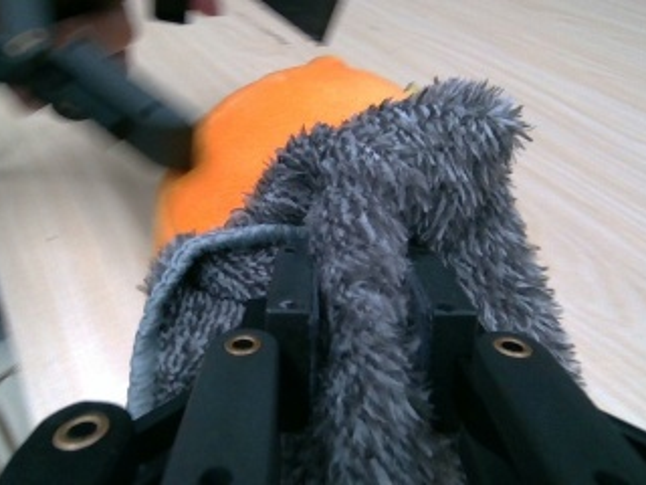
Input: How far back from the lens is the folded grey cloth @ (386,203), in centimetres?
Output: 8.6 cm
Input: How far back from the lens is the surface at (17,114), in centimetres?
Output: 32.4 cm
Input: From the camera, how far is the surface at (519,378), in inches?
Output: 2.4 in
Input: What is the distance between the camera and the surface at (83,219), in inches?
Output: 9.8 in
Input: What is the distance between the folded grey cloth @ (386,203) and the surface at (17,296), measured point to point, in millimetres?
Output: 213 mm
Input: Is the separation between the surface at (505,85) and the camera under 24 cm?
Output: nope
